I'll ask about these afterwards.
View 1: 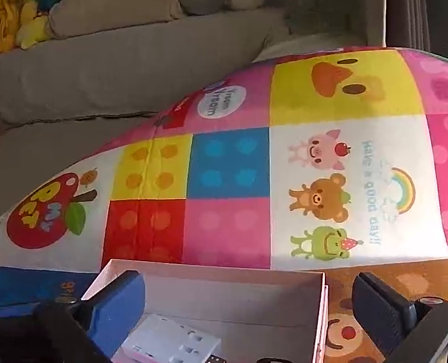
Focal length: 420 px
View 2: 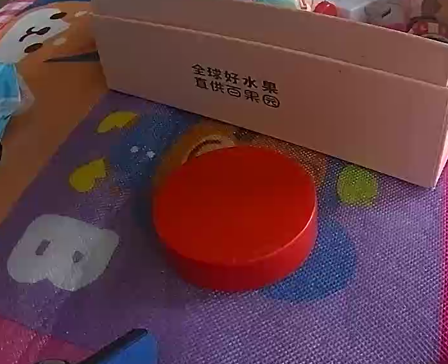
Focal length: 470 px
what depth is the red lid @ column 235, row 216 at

around 175 millimeters

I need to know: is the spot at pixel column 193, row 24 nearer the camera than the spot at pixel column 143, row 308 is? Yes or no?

no

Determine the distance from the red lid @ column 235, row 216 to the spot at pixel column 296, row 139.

around 64 millimeters

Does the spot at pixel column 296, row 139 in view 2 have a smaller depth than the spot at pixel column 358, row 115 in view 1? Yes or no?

yes

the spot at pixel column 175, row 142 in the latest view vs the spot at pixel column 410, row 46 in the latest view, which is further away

the spot at pixel column 175, row 142 in the latest view

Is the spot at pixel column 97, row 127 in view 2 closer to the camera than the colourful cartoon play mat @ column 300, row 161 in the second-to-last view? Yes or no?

yes

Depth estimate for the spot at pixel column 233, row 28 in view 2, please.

around 201 millimeters

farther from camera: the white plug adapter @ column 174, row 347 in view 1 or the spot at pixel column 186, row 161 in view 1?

the spot at pixel column 186, row 161 in view 1

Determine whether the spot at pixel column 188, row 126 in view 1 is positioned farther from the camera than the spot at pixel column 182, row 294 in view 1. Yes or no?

yes

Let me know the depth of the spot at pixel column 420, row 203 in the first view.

around 461 millimeters

